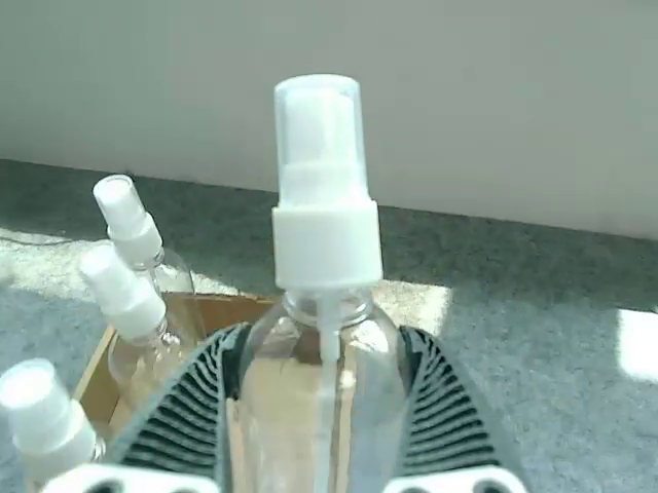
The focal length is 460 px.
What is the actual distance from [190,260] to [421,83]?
9.41 inches

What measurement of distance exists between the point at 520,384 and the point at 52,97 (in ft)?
1.526

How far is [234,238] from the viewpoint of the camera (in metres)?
0.412

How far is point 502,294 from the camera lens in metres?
0.380

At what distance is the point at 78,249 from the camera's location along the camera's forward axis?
39.1 centimetres

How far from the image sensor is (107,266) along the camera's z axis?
0.187 metres

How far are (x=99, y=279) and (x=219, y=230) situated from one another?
0.232m

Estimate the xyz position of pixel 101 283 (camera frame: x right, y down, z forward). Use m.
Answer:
(-0.097, 0.015, 0.189)

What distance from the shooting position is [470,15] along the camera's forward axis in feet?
1.104

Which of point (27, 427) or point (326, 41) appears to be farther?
point (326, 41)

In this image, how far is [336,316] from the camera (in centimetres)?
10.2

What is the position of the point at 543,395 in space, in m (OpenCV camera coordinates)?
(0.137, 0.101, 0.315)

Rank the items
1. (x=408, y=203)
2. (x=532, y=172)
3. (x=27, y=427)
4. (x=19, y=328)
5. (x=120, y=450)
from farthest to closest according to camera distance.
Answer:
(x=408, y=203), (x=532, y=172), (x=19, y=328), (x=27, y=427), (x=120, y=450)

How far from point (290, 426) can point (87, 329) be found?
29.0 cm

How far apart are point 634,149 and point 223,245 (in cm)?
35.6

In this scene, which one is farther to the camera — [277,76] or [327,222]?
[277,76]

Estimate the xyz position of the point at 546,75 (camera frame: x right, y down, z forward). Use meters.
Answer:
(0.158, -0.132, 0.357)

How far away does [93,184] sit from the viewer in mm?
456

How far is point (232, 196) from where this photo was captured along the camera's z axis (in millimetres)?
455

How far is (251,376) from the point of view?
10.6cm

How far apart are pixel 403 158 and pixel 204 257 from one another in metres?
0.197

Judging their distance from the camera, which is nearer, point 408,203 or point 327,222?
point 327,222

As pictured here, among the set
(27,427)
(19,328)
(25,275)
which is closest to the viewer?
(27,427)
